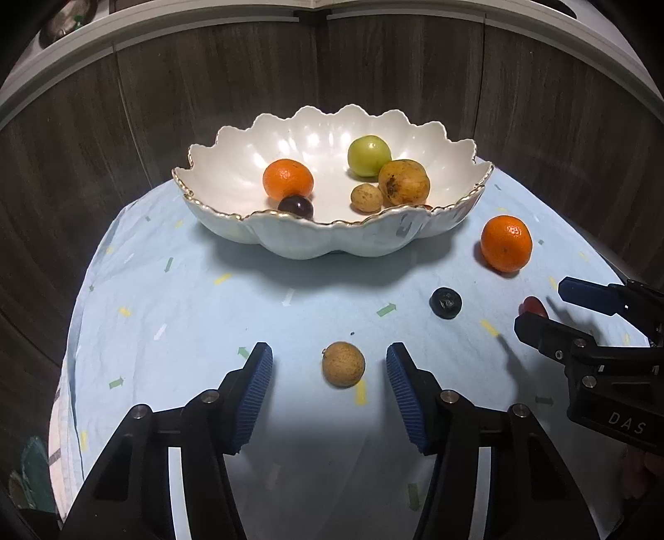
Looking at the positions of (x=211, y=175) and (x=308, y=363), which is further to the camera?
(x=211, y=175)

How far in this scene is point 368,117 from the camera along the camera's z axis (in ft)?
0.940

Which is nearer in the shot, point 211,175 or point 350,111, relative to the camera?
point 211,175

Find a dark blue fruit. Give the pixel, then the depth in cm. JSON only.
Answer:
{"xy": [445, 303], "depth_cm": 14.7}

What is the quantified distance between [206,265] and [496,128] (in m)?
0.492

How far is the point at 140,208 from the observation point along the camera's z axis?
0.265 meters

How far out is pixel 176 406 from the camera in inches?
4.49

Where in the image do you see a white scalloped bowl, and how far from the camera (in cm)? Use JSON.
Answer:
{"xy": [257, 232], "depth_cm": 12.7}

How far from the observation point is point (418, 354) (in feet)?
0.443

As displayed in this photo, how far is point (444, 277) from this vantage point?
0.172 metres

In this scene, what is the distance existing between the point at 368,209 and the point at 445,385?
15.0cm

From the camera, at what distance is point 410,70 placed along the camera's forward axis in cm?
34.4

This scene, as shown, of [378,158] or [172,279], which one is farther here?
[378,158]

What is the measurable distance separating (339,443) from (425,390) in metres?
0.055

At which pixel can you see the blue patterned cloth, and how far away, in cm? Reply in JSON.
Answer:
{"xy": [199, 315], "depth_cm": 15.7}

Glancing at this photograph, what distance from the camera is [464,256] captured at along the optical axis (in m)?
0.185

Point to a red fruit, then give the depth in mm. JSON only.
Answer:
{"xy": [533, 306], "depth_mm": 134}

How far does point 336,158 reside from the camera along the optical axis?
0.296 metres

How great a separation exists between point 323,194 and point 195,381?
197 mm

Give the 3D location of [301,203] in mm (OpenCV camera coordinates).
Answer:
(-21, -61, 192)

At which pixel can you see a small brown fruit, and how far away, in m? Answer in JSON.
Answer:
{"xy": [344, 364], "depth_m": 0.117}

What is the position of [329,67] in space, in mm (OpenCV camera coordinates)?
(2, -498, 437)
